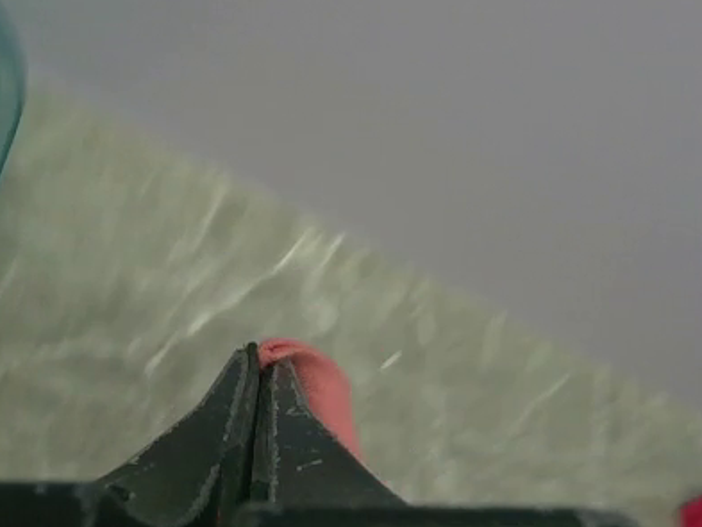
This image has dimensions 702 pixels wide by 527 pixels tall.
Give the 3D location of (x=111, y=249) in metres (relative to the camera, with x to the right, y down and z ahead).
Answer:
(-0.148, -0.009, 0.422)

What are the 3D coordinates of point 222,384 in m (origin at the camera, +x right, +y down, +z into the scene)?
(-0.022, 0.021, 0.120)

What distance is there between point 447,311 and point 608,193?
0.165 m

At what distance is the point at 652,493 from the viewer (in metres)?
0.682

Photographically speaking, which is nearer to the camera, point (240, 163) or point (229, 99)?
point (229, 99)

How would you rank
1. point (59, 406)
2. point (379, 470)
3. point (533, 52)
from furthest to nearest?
1. point (379, 470)
2. point (533, 52)
3. point (59, 406)

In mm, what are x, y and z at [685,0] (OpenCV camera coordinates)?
(168, -133, 370)

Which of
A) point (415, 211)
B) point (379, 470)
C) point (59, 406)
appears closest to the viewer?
point (59, 406)

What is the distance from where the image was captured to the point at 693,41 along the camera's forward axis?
0.391 metres

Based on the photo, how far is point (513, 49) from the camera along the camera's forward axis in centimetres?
40.2

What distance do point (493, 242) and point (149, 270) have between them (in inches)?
10.63

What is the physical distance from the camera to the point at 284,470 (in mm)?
83

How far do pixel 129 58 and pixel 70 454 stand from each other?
23.7 centimetres

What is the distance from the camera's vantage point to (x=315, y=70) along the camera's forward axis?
0.423 metres

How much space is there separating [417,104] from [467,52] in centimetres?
4.8

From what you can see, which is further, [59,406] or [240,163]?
[240,163]

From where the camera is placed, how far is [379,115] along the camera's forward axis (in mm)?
452

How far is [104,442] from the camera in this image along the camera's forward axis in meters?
0.371

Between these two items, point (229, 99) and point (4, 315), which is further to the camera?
point (229, 99)

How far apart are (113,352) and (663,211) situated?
387 millimetres

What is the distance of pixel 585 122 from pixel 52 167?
33.0 cm

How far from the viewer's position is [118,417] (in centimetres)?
38.2

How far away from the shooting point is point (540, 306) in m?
0.636
